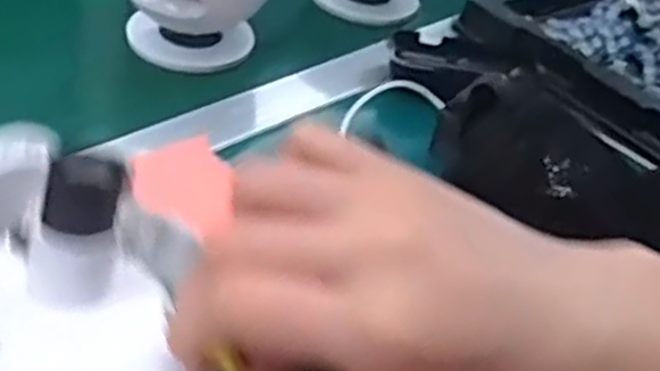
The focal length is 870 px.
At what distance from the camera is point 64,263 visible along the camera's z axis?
0.879ft

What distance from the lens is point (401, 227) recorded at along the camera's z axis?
0.241 metres

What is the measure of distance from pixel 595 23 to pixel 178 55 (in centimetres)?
36.3

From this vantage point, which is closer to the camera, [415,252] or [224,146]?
[415,252]

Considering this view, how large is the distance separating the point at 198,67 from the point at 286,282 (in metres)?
0.416

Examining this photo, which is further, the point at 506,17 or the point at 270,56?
the point at 270,56

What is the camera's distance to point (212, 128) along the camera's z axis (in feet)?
2.235

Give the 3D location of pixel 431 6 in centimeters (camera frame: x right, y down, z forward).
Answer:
(13.4, -24.0, 115.7)

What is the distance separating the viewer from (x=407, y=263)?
0.766 ft

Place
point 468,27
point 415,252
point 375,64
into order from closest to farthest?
1. point 415,252
2. point 375,64
3. point 468,27

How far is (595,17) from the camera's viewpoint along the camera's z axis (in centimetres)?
76.5

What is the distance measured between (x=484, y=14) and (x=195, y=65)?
0.238 metres

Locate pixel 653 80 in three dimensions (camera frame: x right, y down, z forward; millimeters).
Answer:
(251, -82, 689)

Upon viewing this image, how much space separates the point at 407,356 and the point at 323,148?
73 mm

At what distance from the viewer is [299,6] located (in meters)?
0.739

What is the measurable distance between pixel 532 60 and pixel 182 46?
0.870 feet

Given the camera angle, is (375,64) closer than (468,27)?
Yes

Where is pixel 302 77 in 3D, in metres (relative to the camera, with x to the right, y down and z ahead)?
(-0.024, -0.092, 0.736)

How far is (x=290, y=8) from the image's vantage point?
0.744m

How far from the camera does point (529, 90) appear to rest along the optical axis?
654 millimetres

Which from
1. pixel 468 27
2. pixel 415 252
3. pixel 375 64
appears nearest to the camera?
pixel 415 252

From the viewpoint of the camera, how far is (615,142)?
0.642 metres
